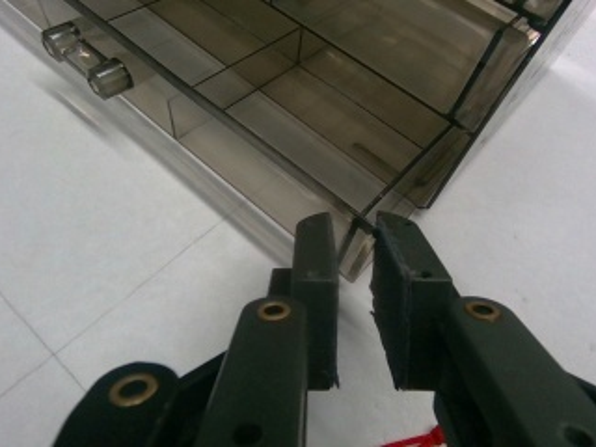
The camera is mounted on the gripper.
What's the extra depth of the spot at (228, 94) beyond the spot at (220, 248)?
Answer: 1.4 inches.
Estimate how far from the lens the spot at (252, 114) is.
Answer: 6.2 inches.
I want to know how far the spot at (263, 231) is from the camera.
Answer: 5.1 inches.
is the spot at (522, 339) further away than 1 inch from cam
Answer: Yes.
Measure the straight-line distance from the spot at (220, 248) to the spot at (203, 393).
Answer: 2.6 inches.
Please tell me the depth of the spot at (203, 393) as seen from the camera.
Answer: 2.5 inches.
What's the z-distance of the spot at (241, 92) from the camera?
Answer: 6.4 inches.
